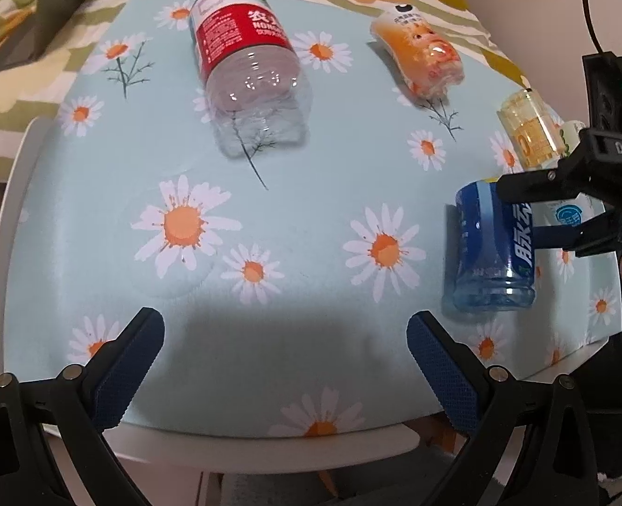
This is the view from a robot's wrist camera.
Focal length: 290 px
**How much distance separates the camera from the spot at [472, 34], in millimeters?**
Roughly 533 mm.

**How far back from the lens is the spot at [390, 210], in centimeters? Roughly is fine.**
Roughly 20 cm.

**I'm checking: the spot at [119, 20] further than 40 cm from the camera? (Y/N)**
N.

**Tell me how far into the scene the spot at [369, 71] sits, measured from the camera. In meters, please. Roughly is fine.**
Roughly 0.22 m.

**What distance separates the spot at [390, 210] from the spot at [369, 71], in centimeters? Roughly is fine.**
Roughly 13 cm.

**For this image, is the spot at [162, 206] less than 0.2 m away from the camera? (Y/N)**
Y.

